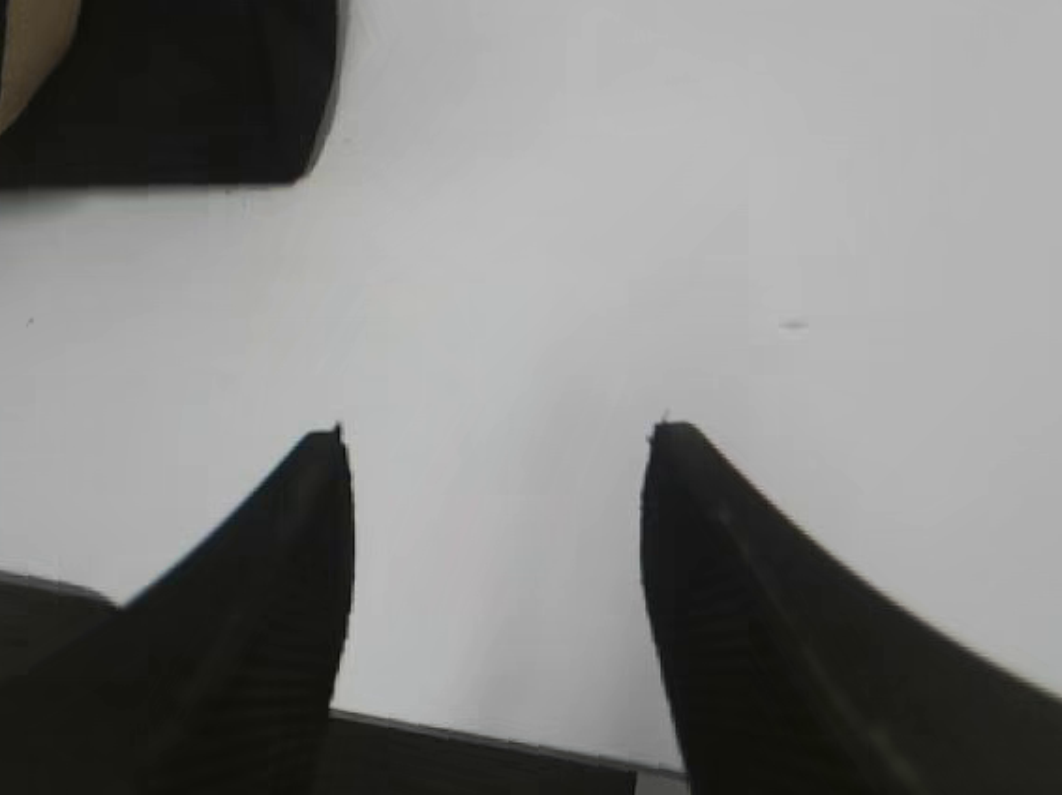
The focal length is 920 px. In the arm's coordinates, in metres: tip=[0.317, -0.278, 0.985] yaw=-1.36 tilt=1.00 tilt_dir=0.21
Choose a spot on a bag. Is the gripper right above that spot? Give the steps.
Bag: at (154, 47)
Spot straight below the gripper: (491, 746)
Gap right in the image ≈ -0.129 m
Gap up in the image ≈ 0.240 m
Image right, in the arm's axes = (cos(yaw), sin(yaw)) = (cos(-1.36), sin(-1.36)) = (0.209, -0.978)
Image up, in the arm's axes = (-sin(yaw), cos(yaw)) = (0.978, 0.209)
Move = gap right × image right + gap up × image up = -0.129 × (0.209, -0.978) + 0.240 × (0.978, 0.209) = (0.208, 0.176) m
Goal = tip + move = (0.317, -0.278) + (0.208, 0.176) = (0.525, -0.102) m
Distance to move = √(0.208² + 0.176²) = 0.272 m
Lined up (within 0.02 m)? 0.272 ≥ 0.02, so no
